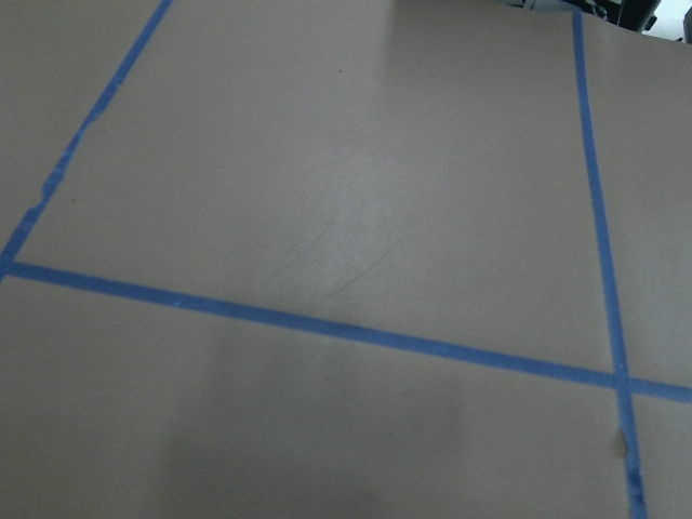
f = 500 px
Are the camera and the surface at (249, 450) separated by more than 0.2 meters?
Yes.

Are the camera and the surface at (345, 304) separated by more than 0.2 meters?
Yes.

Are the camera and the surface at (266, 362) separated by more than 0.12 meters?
Yes.

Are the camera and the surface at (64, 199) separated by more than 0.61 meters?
No.

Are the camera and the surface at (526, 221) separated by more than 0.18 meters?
Yes.

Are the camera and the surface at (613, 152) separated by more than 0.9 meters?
No.

